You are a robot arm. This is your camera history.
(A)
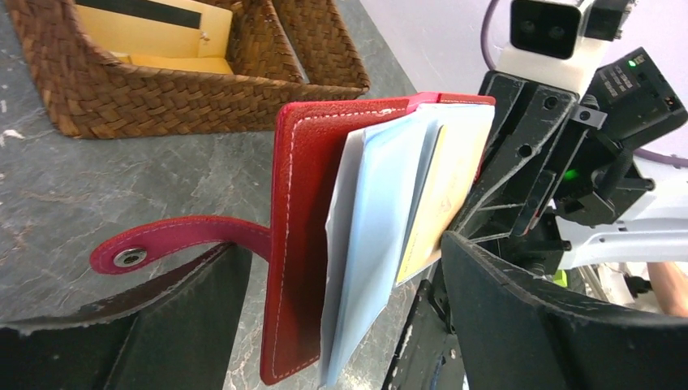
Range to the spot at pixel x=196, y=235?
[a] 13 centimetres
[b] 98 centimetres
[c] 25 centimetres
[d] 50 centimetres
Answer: a
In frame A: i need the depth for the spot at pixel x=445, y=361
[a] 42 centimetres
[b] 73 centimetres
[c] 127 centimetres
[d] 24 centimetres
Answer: a
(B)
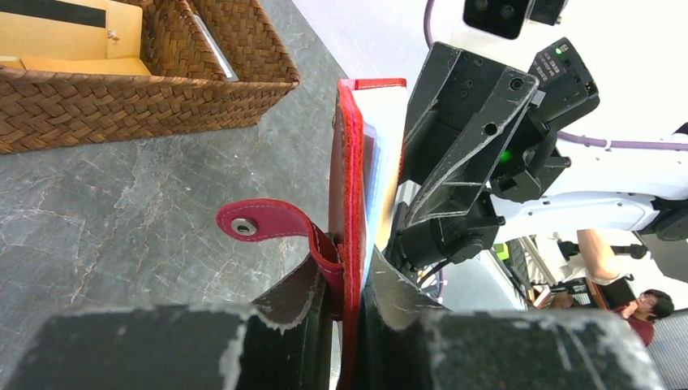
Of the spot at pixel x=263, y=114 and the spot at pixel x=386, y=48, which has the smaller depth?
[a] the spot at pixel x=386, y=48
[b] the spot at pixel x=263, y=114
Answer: b
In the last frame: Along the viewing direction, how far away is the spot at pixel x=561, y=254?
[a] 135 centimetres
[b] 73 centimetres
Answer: a
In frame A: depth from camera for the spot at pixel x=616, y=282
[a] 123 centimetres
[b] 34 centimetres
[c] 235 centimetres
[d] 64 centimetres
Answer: a
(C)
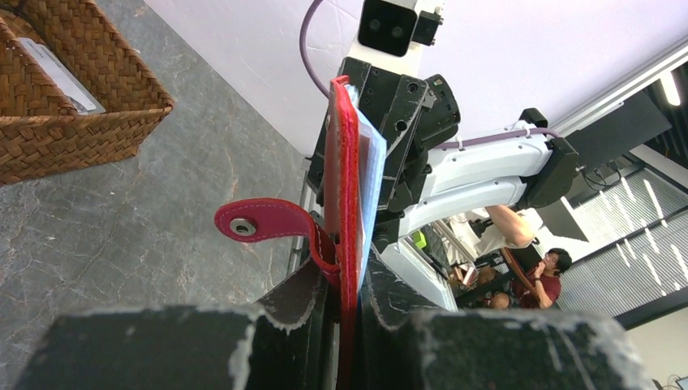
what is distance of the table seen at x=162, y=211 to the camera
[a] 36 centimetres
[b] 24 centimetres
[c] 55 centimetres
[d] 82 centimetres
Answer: a
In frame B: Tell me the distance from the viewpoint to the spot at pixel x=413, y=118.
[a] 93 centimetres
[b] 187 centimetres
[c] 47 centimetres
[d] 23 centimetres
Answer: d
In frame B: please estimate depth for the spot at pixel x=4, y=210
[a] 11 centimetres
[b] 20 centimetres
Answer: b
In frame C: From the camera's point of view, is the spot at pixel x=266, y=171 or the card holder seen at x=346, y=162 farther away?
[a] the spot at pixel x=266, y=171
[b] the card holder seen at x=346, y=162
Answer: a
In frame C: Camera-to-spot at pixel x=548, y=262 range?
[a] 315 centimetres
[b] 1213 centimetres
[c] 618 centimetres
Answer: a
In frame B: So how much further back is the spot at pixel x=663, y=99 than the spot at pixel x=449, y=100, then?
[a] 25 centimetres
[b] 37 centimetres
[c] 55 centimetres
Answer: b
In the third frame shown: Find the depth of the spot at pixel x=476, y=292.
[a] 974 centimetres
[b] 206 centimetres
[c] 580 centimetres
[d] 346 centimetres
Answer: d
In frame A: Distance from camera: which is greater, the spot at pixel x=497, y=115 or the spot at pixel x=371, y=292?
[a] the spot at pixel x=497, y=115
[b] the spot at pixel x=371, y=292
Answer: a
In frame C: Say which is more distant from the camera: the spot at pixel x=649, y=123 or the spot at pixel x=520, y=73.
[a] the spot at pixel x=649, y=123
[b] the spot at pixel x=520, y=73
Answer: a
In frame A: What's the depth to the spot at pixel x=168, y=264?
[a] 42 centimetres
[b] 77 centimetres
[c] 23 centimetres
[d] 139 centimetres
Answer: c
